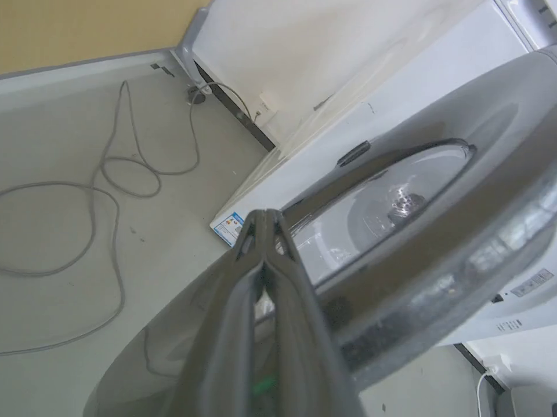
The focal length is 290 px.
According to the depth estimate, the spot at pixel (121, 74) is 35.0 in from the camera.
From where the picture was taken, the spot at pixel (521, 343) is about 48.7 in away.
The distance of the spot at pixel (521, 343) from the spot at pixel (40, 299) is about 68.0 in.
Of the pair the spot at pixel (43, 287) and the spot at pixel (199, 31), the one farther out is the spot at pixel (199, 31).
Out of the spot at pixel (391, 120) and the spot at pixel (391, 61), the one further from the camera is the spot at pixel (391, 61).
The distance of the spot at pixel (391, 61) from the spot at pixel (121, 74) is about 32.6 in.
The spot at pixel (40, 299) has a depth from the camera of 19.8 in.
